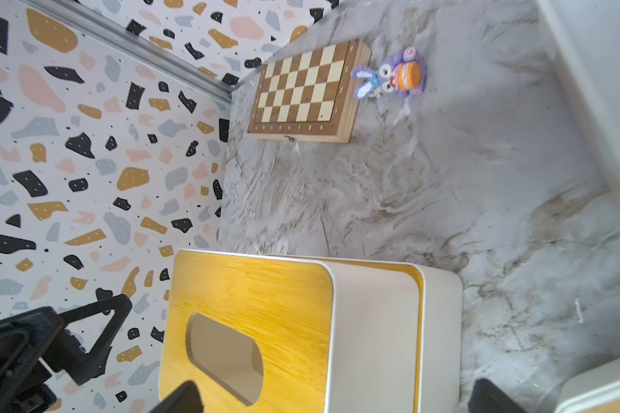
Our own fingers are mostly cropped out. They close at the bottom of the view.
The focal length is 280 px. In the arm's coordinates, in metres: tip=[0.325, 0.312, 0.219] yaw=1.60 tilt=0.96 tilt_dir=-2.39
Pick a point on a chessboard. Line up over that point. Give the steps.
Chessboard: at (305, 107)
Going straight down, the gripper lands at: (500, 336)
Gap right in the image ≈ -0.219 m
Gap up in the image ≈ 0.290 m
Image right, in the arm's axes = (cos(yaw), sin(yaw)) = (cos(1.60), sin(1.60)) = (-0.029, 1.000)
Image up, in the arm's axes = (-sin(yaw), cos(yaw)) = (-1.000, -0.029)
Move = gap right · image right + gap up · image up = -0.219 · (-0.029, 1.000) + 0.290 · (-1.000, -0.029) = (-0.284, -0.227) m
New position = tip + move = (0.325, 0.312) + (-0.284, -0.227) = (0.041, 0.085) m
Length of the move = √((-0.284)² + (-0.227)²) = 0.364 m
Already lined up (within 0.02 m)? 0.364 ≥ 0.02, so no
